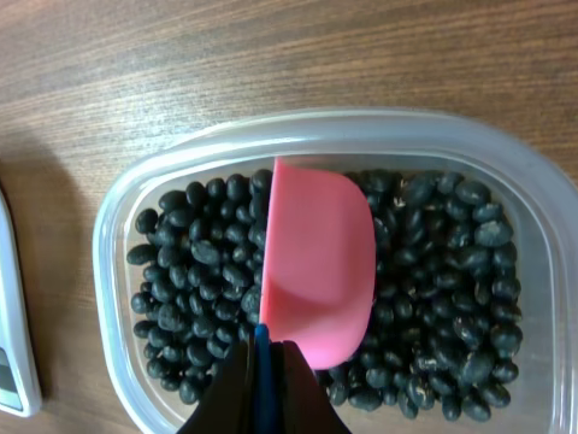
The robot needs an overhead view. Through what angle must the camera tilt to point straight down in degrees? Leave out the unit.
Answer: 25
